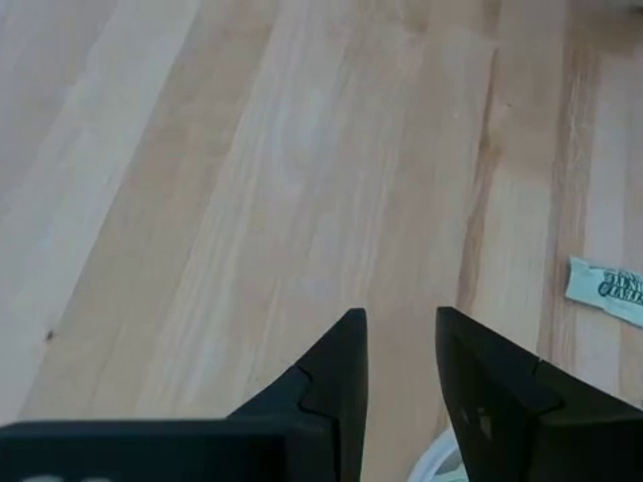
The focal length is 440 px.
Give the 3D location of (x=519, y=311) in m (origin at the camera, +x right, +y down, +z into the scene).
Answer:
(0.105, 0.037, 0.221)

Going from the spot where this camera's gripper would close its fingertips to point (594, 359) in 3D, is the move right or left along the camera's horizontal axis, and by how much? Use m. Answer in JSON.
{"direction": "right", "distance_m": 0.124}

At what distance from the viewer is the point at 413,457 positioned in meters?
0.20

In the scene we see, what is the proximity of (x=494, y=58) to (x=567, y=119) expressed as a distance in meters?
0.06

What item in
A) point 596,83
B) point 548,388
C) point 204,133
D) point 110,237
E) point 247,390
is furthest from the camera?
point 596,83

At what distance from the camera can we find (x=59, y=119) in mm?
247

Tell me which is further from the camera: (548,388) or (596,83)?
(596,83)

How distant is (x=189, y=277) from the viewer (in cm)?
22.2

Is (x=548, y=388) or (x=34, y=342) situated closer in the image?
(x=548, y=388)

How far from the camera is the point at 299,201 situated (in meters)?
0.24

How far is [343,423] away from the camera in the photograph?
0.06m

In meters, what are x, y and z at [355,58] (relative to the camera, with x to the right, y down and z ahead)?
(0.021, -0.113, 0.268)

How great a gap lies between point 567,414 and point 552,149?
0.24 metres

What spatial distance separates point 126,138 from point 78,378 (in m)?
0.12

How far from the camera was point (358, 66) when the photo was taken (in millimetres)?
266

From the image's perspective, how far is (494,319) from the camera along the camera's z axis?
219 millimetres

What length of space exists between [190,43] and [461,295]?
0.21 m

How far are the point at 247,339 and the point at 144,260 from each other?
0.07 metres

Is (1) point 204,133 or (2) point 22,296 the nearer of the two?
(2) point 22,296

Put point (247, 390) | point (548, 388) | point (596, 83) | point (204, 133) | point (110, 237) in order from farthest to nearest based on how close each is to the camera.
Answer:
point (596, 83) → point (204, 133) → point (110, 237) → point (247, 390) → point (548, 388)

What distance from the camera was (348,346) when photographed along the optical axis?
0.08 meters

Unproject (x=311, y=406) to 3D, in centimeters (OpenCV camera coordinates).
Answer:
(-0.1, 2.3, 6.1)

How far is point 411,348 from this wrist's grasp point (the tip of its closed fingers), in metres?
0.11

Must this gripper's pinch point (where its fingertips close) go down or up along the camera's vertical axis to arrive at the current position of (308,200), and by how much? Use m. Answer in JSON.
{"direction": "up", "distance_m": 0.042}

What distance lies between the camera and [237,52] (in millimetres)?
266

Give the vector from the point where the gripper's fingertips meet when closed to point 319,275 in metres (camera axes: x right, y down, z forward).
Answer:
(-0.020, -0.003, 0.116)

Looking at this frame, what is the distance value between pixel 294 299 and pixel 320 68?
0.14 m
